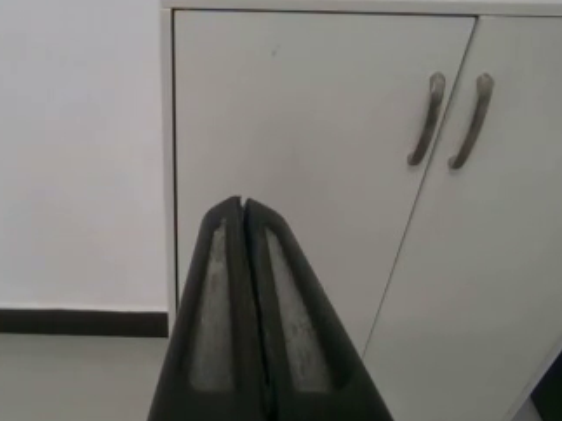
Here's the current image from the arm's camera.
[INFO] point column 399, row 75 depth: 56.3 cm.
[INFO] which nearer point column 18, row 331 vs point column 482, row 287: Point column 482, row 287.
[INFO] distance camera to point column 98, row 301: 114.2 cm.
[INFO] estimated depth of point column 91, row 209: 99.0 cm.
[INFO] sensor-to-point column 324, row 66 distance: 54.4 cm.
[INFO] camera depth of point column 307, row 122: 57.9 cm.
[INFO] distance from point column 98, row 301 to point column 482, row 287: 74.7 cm.
